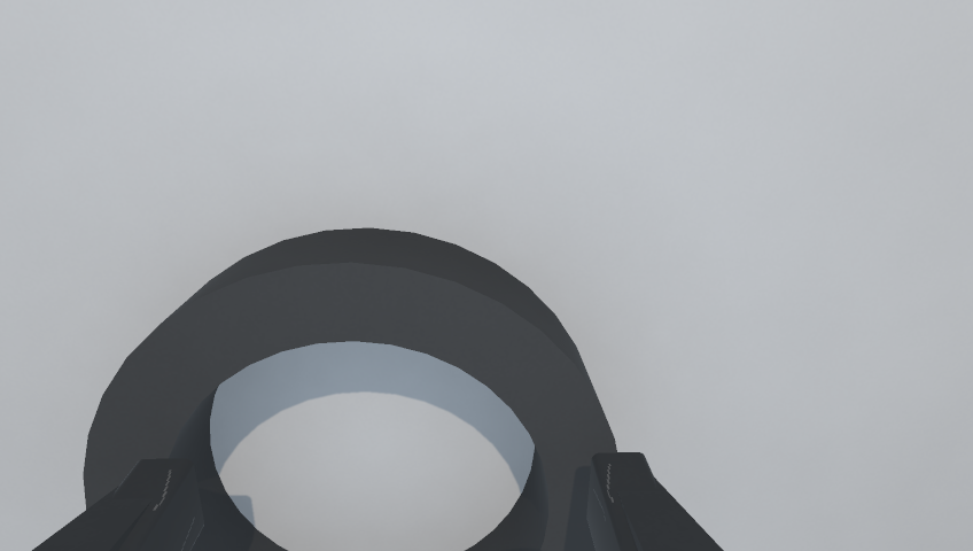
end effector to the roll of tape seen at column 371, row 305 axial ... 10 millimeters.
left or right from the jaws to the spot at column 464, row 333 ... Right.
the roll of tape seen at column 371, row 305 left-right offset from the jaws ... 4 millimeters left.
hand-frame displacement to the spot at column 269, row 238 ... 28 millimeters left, 37 millimeters up and 34 millimeters forward.
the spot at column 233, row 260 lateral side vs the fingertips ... Left.
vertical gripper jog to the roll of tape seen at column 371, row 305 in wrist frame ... 32 millimeters up.
